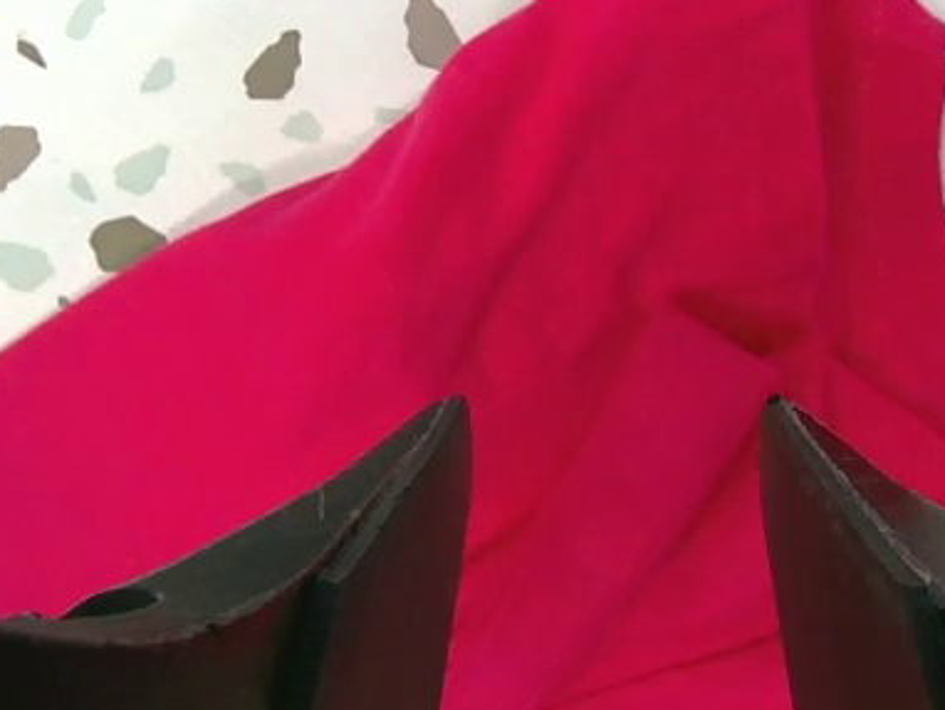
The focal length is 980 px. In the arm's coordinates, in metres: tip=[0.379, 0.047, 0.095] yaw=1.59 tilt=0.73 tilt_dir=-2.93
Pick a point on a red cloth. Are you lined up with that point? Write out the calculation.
Red cloth: pixel (654, 211)
Where the gripper would land if lowered vertically: (664, 346)
Error right in the picture ≈ -0.002 m
Error up in the picture ≈ 0.029 m
Picture right, in the arm's axes = (cos(yaw), sin(yaw)) = (cos(1.59), sin(1.59)) = (-0.019, 1.000)
Picture up, in the arm's axes = (-sin(yaw), cos(yaw)) = (-1.000, -0.019)
Move = error right × picture right + error up × picture up = -0.002 × (-0.019, 1.000) + 0.029 × (-1.000, -0.019) = (-0.029, -0.003) m
Goal = tip + move = (0.379, 0.047) + (-0.029, -0.003) = (0.350, 0.044) m
Length of the move = √((-0.029)² + (-0.003)²) = 0.029 m
Lined up (within 0.02 m)? 0.029 ≥ 0.02, so no
